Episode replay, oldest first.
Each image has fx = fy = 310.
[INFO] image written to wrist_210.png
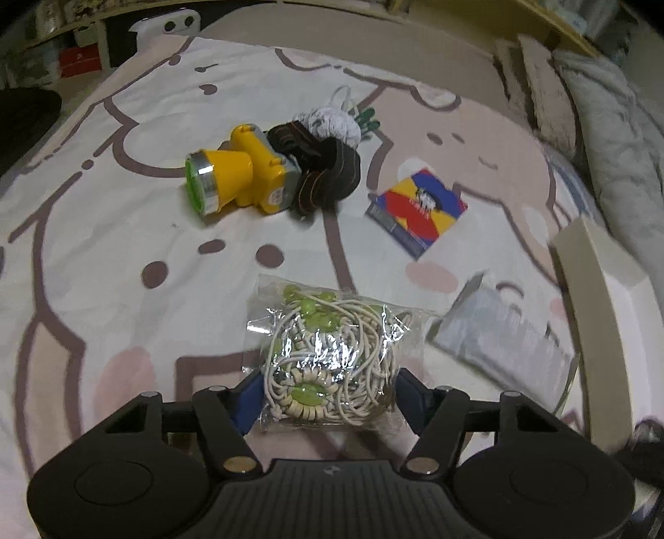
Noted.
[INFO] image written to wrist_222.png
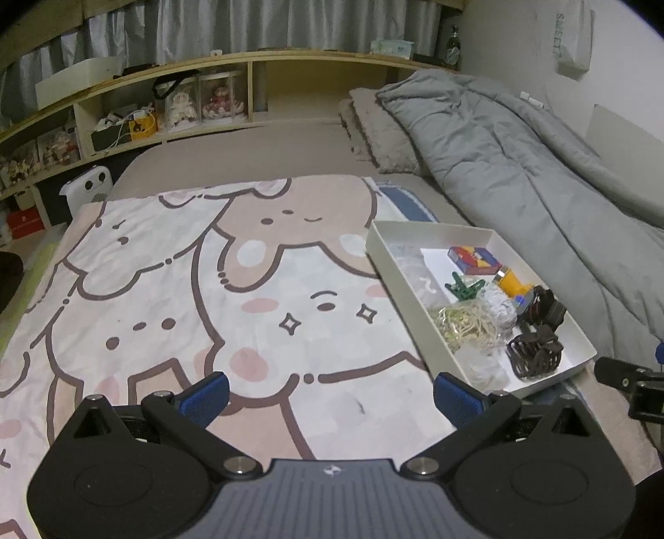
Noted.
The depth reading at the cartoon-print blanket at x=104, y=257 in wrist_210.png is 172 mm.
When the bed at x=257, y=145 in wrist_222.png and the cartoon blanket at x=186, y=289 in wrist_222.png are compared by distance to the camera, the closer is the cartoon blanket.
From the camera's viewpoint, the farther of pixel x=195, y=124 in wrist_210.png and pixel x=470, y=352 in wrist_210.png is pixel x=195, y=124 in wrist_210.png.
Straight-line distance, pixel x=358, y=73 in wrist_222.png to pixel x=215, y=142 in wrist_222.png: 761 mm.
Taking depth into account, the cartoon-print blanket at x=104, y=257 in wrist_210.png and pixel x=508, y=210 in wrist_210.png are 398 mm apart.
